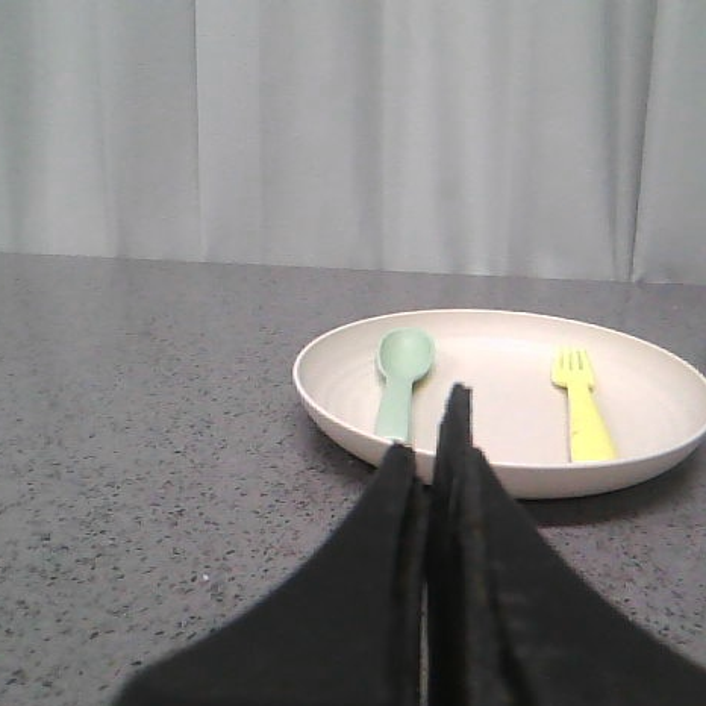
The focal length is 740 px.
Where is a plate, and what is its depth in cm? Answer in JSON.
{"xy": [658, 402], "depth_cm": 42.2}
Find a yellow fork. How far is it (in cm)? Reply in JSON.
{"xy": [590, 443], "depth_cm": 36.2}
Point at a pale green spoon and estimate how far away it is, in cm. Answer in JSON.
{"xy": [405, 355], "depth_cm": 45.7}
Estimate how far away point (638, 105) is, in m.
0.723
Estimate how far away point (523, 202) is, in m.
0.746
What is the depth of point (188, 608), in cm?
25.5
